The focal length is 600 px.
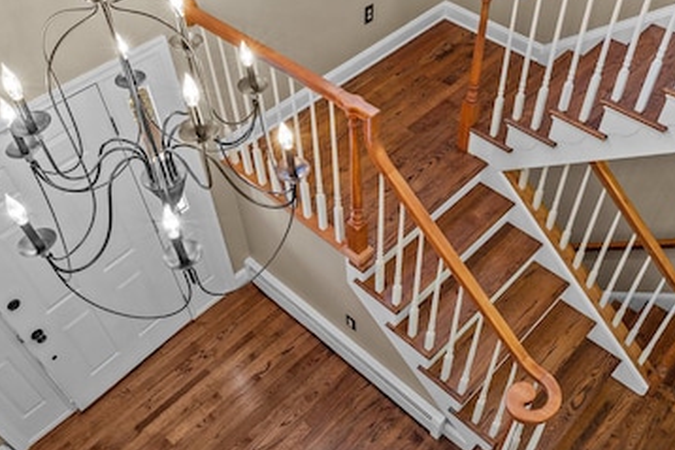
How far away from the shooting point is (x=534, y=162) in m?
3.52

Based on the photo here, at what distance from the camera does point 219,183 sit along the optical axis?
394cm

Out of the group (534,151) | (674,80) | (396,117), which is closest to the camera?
(674,80)

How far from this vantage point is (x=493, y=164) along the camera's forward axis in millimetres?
3741

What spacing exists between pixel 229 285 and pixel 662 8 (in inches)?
133

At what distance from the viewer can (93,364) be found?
12.9 ft

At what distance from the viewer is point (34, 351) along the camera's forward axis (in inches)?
140

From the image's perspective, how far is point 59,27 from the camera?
2.84m

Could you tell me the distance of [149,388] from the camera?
4050mm

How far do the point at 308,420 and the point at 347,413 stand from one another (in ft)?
0.84

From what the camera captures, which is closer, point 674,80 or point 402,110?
point 674,80

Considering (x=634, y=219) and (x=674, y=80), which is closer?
(x=674, y=80)

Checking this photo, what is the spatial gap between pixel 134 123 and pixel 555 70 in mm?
2588

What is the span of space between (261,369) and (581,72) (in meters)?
2.78

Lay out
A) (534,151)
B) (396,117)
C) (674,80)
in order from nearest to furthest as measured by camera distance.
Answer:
(674,80)
(534,151)
(396,117)

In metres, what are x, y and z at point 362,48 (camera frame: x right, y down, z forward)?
(0.20, -1.30, 4.43)

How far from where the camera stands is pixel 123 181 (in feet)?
11.4

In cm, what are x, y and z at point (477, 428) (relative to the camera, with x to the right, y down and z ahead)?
(78, 112, 322)

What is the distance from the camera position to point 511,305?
3.67 meters

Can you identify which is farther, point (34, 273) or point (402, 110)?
point (402, 110)

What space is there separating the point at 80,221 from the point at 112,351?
3.37ft

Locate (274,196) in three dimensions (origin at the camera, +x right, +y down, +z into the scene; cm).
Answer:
(-36, -16, 357)

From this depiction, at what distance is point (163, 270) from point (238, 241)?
57cm
